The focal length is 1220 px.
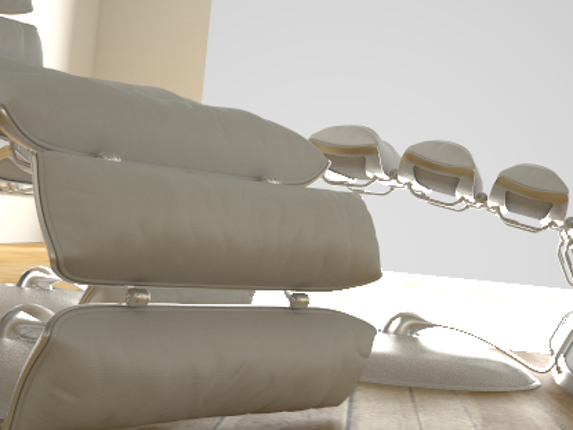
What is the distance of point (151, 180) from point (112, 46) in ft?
22.9

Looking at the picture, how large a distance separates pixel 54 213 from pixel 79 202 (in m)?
0.03

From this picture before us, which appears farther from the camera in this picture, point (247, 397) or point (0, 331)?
point (0, 331)

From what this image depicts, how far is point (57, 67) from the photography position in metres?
7.27

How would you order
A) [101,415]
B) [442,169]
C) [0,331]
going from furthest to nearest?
[442,169]
[0,331]
[101,415]

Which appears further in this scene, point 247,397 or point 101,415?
point 247,397

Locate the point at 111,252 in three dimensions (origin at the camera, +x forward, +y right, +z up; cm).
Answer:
(125, -18, -4)

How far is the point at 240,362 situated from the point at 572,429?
58 centimetres

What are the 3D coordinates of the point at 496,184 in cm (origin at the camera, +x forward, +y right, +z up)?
(201, 35, 5)

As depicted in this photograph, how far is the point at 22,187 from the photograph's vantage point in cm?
248

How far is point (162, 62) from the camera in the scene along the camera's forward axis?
8.10 metres

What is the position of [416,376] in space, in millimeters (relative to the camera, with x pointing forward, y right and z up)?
(2055, 219, -272)

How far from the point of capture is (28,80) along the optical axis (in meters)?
1.33

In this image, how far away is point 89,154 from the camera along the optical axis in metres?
1.37

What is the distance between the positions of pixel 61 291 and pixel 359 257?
1.16 m

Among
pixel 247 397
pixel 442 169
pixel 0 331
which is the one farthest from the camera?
pixel 442 169

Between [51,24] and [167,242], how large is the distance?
600 centimetres

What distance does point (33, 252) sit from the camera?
579cm

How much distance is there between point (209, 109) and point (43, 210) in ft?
1.25

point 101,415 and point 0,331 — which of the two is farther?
point 0,331

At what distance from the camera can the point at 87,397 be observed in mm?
1242

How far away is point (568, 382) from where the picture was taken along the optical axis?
2.01 meters

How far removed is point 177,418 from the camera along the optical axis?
1366 mm
